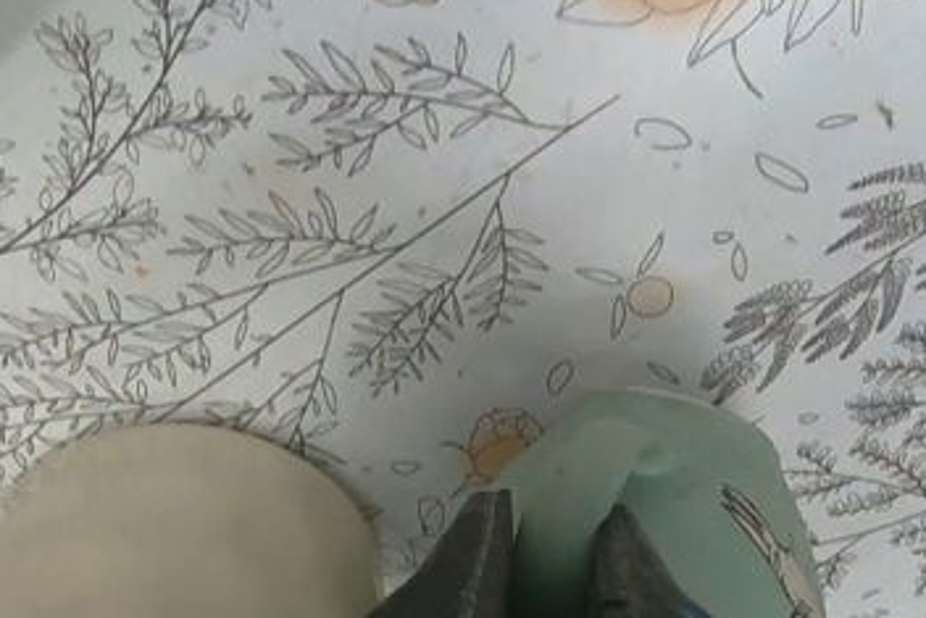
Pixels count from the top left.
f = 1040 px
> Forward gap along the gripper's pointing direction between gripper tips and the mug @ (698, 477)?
11 mm
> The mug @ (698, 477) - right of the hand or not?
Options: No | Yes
Yes
